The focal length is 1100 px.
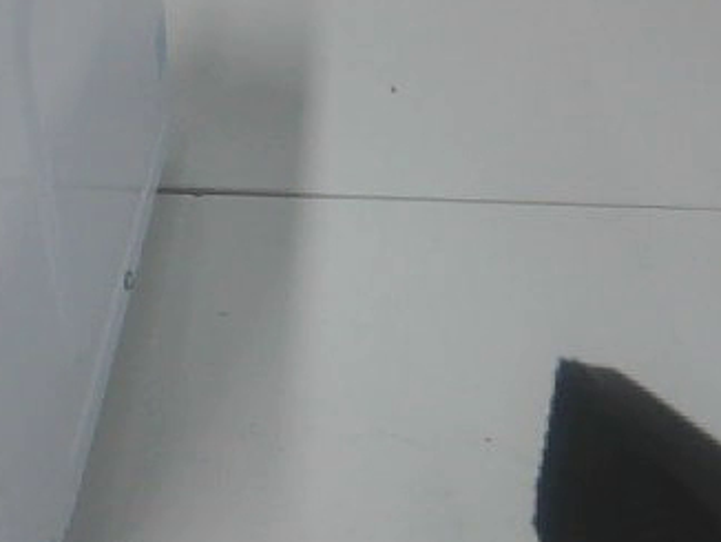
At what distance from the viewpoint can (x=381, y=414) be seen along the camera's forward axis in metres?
0.463

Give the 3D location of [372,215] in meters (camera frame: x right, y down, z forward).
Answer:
(0.006, -0.028, 0.554)

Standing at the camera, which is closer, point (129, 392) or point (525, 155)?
point (129, 392)

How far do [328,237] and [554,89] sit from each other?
18.3 centimetres

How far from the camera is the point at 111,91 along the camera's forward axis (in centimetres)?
43.4

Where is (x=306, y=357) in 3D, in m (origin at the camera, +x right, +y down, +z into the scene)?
(-0.024, 0.037, 0.483)

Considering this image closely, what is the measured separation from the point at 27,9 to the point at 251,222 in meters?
0.243

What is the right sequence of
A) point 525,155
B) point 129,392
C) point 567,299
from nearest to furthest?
point 129,392, point 567,299, point 525,155

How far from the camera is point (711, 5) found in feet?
2.352

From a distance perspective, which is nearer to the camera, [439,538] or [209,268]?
[439,538]

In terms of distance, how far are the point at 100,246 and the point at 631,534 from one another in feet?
1.137

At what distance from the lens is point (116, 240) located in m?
0.454

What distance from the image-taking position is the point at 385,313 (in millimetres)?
505

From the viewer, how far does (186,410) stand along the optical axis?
0.459 m

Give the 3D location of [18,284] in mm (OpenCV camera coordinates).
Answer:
(-101, 4, 321)

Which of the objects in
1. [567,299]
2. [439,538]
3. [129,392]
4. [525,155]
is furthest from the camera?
[525,155]

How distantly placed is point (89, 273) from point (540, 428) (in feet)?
0.625

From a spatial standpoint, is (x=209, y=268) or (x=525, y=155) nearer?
(x=209, y=268)

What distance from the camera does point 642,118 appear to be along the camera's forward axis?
62.2cm

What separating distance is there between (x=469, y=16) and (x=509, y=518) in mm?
371

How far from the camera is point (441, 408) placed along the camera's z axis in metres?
0.467

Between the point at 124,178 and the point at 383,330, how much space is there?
13.3 centimetres

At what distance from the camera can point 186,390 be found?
1.531 feet
